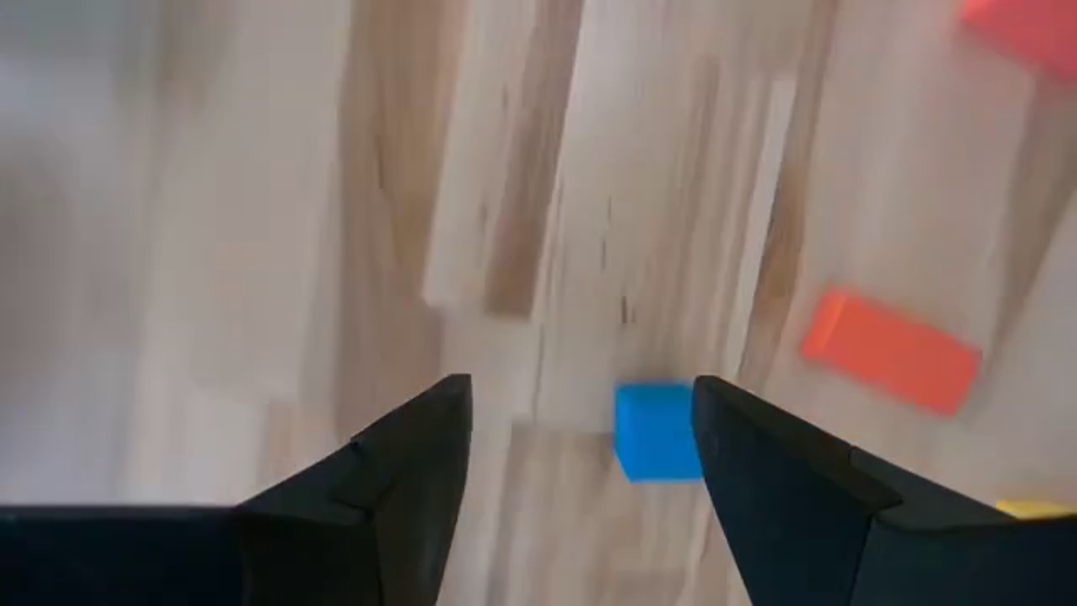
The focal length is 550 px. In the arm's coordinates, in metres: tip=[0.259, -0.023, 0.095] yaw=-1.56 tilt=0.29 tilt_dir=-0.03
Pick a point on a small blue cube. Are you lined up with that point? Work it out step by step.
Small blue cube: at (657, 433)
Spot straight below the gripper: (565, 338)
Error right in the picture ≈ 0.033 m
Error up in the picture ≈ -0.032 m
Picture right, in the arm's axes = (cos(yaw), sin(yaw)) = (cos(-1.56), sin(-1.56)) = (0.011, -1.000)
Picture up, in the arm's axes = (-sin(yaw), cos(yaw)) = (1.000, 0.011)
Move = error right × picture right + error up × picture up = 0.033 × (0.011, -1.000) + (-0.032) × (1.000, 0.011) = (-0.032, -0.033) m
New position = tip + move = (0.259, -0.023) + (-0.032, -0.033) = (0.227, -0.056) m
Distance to move = √((-0.032)² + (-0.033)²) = 0.046 m
Lined up (within 0.02 m)? 0.046 ≥ 0.02, so no
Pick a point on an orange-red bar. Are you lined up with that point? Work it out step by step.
Orange-red bar: at (889, 350)
Spot straight below the gripper: (565, 338)
Error right in the picture ≈ 0.128 m
Error up in the picture ≈ -0.004 m
Picture right, in the arm's axes = (cos(yaw), sin(yaw)) = (cos(-1.56), sin(-1.56)) = (0.011, -1.000)
Picture up, in the arm's axes = (-sin(yaw), cos(yaw)) = (1.000, 0.011)
Move = error right × picture right + error up × picture up = 0.128 × (0.011, -1.000) + (-0.004) × (1.000, 0.011) = (-0.003, -0.128) m
New position = tip + move = (0.259, -0.023) + (-0.003, -0.128) = (0.256, -0.151) m
Distance to move = √((-0.003)² + (-0.128)²) = 0.128 m
Lined up (within 0.02 m)? 0.128 ≥ 0.02, so no
